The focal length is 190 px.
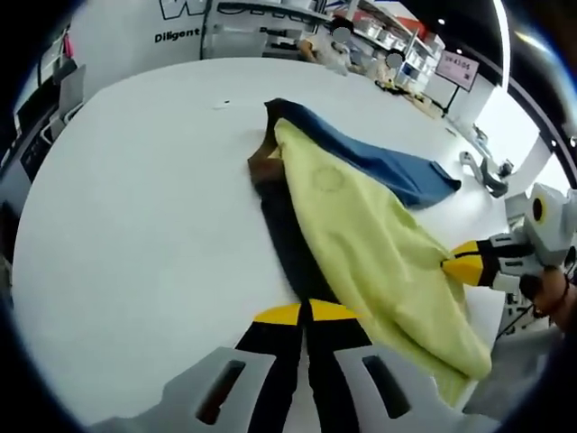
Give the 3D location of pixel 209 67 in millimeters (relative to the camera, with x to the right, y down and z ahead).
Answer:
(-282, -505, 453)

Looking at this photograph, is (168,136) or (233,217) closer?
(233,217)

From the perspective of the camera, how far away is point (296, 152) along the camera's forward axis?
189mm

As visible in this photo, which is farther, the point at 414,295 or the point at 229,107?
the point at 229,107

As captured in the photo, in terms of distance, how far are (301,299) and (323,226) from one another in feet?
0.191

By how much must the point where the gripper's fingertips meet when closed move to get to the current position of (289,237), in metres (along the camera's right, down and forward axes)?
(0.000, -0.034, 0.027)

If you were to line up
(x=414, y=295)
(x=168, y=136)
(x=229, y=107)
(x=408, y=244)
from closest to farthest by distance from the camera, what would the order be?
(x=414, y=295)
(x=408, y=244)
(x=168, y=136)
(x=229, y=107)

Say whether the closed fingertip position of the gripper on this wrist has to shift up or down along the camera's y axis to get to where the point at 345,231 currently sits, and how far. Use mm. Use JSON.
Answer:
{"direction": "up", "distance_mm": 39}

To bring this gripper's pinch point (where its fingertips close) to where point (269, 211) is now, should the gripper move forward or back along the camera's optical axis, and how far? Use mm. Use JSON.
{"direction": "forward", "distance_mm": 37}

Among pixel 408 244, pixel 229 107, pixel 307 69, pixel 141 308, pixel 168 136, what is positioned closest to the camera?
pixel 141 308

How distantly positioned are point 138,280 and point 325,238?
150mm

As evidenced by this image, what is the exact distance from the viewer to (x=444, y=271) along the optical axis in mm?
143

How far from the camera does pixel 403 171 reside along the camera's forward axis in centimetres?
26.0

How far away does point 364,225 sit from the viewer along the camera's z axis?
15.3cm

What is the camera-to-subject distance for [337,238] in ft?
0.476

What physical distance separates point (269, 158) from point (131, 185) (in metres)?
0.154

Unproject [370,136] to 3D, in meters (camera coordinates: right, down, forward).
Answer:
(0.142, -0.147, 0.310)

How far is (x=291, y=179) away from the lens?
0.169m

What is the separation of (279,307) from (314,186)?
4.44 inches

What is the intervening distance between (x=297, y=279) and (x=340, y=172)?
0.112 meters

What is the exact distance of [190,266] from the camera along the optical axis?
0.400 ft

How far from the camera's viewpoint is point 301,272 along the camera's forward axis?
13.7 centimetres

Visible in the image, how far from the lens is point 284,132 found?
0.664ft

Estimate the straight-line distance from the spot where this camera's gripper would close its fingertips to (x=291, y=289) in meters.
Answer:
0.006

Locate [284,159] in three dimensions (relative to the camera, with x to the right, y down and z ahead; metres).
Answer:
(-0.008, -0.056, 0.182)

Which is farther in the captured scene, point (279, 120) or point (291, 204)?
point (279, 120)
